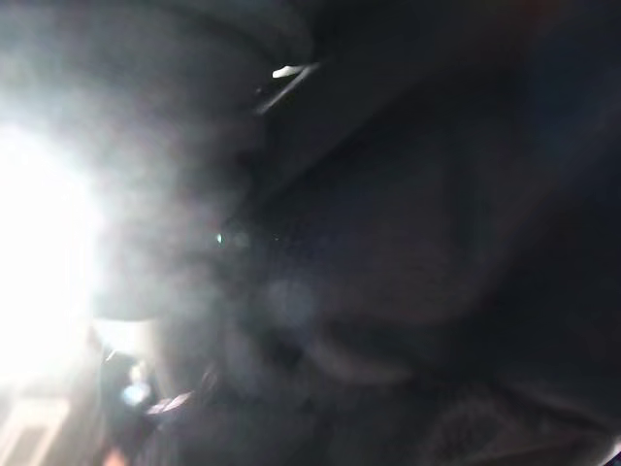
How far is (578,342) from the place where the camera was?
0.072 meters

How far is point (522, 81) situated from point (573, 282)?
5.0 centimetres

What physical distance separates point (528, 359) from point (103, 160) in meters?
0.109

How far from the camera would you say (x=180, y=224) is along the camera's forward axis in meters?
0.077

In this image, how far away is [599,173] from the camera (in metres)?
0.073

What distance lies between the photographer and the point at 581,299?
0.074 meters

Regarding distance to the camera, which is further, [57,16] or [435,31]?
[435,31]

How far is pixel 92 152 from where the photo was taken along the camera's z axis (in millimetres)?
61

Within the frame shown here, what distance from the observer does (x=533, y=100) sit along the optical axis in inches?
2.83

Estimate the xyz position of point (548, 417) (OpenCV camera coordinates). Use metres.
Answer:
(0.061, 0.041, 0.074)

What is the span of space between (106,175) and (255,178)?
34 mm

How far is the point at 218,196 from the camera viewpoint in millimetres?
78

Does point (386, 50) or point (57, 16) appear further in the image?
point (386, 50)

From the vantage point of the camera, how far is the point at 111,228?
0.237ft

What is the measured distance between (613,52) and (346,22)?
59 mm

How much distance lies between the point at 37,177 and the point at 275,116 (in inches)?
2.12

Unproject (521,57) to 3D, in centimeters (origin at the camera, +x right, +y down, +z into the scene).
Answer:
(5.1, -4.3, 6.9)

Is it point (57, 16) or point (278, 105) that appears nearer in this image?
point (57, 16)

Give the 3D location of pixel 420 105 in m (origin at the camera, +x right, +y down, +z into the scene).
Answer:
(0.030, -0.035, 0.075)

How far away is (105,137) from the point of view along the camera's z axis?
60 millimetres

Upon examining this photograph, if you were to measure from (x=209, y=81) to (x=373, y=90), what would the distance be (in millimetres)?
38
